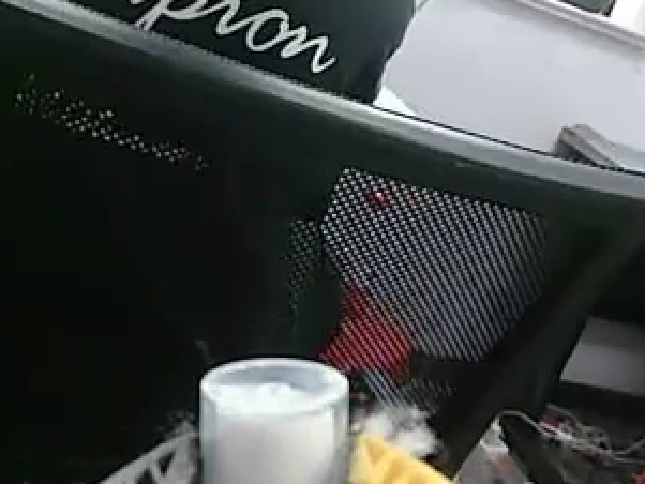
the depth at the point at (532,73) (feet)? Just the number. 7.1
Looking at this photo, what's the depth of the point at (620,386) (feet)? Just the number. 6.9
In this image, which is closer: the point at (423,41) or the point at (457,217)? point at (457,217)
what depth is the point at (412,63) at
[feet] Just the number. 6.8
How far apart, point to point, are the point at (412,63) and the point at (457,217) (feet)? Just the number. 5.5
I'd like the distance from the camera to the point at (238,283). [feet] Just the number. 1.5
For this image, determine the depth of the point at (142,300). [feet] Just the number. 1.5
